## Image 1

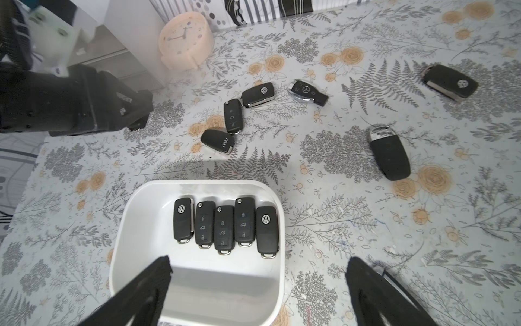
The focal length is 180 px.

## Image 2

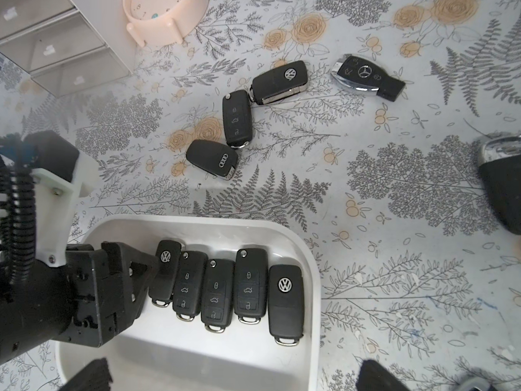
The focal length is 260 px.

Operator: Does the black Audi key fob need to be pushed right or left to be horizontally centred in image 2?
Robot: left
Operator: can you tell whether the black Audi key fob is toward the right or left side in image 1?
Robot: right
